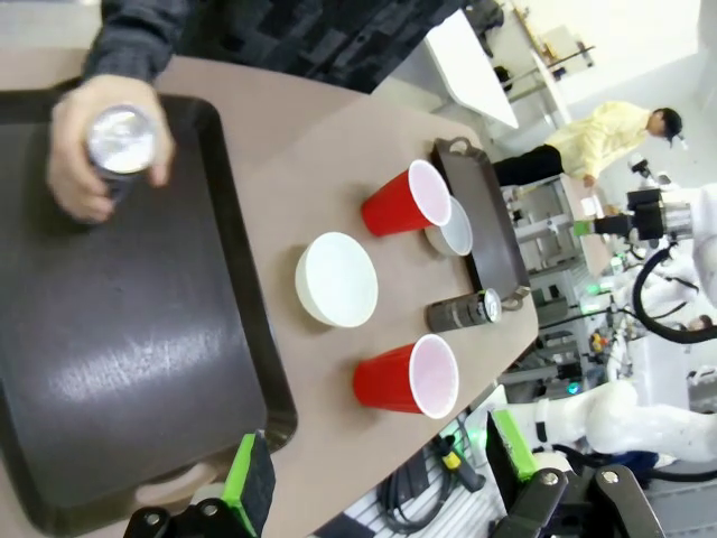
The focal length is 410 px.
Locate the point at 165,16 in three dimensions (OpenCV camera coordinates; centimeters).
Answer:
(-18.0, -24.2, 29.6)

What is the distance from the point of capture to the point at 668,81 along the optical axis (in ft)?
8.43

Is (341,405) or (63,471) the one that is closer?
(63,471)

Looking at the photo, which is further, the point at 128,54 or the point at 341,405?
the point at 341,405

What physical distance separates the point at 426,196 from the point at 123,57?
0.41 m

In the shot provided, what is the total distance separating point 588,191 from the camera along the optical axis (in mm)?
2310

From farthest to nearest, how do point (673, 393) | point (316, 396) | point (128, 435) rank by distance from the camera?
1. point (673, 393)
2. point (316, 396)
3. point (128, 435)

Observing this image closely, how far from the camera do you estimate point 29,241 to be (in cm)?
26.4

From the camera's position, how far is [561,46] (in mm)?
3275

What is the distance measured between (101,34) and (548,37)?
4.42 metres

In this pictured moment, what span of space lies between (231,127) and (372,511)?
0.66m

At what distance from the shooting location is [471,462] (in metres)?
0.90

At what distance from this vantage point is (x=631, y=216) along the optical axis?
0.56 metres

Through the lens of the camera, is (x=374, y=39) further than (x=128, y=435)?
Yes

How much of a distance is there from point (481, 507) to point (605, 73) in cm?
354.8

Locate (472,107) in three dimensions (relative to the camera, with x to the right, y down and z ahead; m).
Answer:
(0.354, -0.521, 1.154)

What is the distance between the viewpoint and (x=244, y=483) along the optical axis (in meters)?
0.10

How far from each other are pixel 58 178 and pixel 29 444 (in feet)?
0.69

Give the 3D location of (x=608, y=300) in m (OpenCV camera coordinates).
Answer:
(1.493, 0.152, 2.099)

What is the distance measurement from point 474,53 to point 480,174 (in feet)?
2.44

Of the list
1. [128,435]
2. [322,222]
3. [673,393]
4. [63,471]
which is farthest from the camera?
[673,393]

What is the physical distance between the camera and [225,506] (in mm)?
91

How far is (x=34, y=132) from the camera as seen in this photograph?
277 mm
